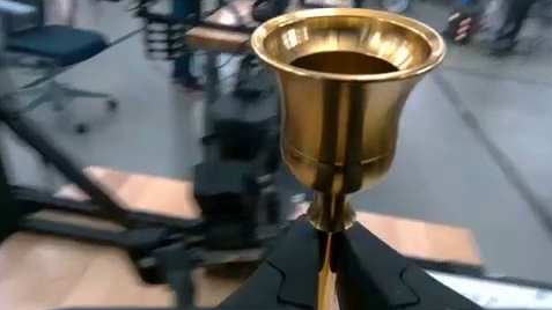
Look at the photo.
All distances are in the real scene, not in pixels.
measured distance the spot at pixel <323, 2> to the spot at pixel <541, 251>: 1.8 m.
measured distance the spot at pixel <369, 201> to the spot at pixel <538, 102>: 3.1 m.
measured distance the spot at pixel <479, 131> to the spot at pixel <488, 116>: 0.5 m.
range to the spot at pixel <98, 97>: 2.8 m.
camera range to the spot at pixel <369, 201>: 2.2 m.
the spot at pixel <479, 131> z-depth: 3.2 m.
depth to the spot at pixel <538, 102>: 4.1 m.
